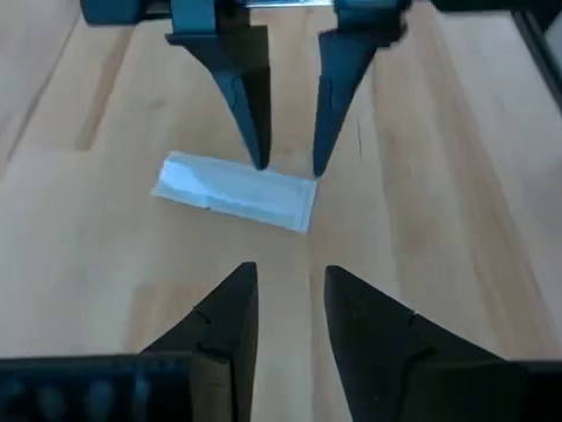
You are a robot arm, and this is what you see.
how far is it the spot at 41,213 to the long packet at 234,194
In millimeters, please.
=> The distance is about 105 mm.
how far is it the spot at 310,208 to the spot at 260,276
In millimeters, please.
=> The distance is about 50 mm.
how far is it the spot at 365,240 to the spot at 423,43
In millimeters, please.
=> The distance is about 192 mm.
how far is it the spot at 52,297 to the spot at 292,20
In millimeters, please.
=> The distance is about 264 mm.
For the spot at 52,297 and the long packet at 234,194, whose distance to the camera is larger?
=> The long packet at 234,194, it's more distant.
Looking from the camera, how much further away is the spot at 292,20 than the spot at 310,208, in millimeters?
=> The spot at 292,20 is 91 mm farther back.
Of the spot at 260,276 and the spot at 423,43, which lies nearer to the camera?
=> The spot at 260,276.
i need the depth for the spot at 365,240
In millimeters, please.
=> That's 210 mm.
